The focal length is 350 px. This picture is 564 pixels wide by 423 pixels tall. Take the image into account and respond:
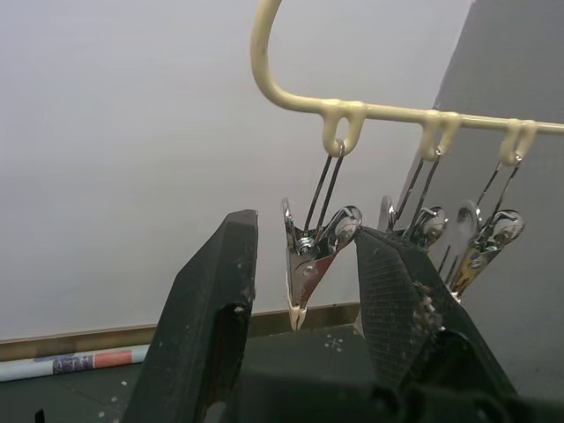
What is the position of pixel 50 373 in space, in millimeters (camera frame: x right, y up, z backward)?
(-585, -409, -866)

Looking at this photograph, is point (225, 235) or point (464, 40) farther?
point (464, 40)

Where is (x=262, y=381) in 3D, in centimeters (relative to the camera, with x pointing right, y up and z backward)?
(-0.3, -2.6, -5.2)

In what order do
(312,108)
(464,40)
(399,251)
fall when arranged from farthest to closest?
(464,40), (312,108), (399,251)

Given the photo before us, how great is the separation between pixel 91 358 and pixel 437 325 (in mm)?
1042

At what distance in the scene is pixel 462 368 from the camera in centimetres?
6.2

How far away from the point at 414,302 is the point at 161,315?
49 mm

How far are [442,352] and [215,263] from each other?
47mm

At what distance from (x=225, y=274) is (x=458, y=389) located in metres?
0.05

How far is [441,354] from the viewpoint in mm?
63

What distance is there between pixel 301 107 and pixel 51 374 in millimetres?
1041

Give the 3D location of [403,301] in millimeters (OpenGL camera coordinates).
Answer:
(25, -19, -71)

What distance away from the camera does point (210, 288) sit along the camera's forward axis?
0.07m

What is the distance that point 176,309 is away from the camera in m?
0.07

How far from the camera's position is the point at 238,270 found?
0.07 metres

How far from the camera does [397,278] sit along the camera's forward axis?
0.247 ft

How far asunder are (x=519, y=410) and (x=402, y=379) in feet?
0.07

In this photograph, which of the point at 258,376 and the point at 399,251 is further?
the point at 399,251

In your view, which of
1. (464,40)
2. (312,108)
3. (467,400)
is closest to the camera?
(467,400)

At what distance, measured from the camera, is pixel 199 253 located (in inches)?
3.14

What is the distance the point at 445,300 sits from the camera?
0.224 feet

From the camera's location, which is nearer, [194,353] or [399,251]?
[194,353]

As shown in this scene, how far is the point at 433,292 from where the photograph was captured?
0.228 feet
